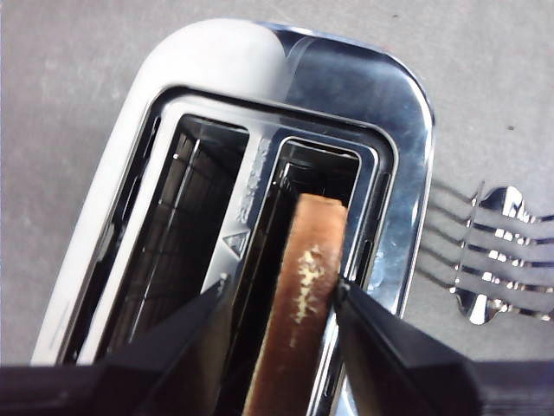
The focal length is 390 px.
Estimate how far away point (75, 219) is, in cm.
38.8
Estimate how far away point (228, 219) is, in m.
0.181
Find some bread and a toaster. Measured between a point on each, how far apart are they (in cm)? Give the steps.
Bread: pixel (303, 287), depth ≈ 12.3 cm
Toaster: pixel (252, 61), depth ≈ 19.2 cm
Offset in the image plane ≈ 9.9 cm
Depth offset = 19.2 - 12.3 = 6.9 cm
Straight-line distance = √(offset in the image plane² + depth offset²) = √(9.9² + 6.9²) = 12.1 cm
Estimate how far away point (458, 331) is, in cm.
32.7
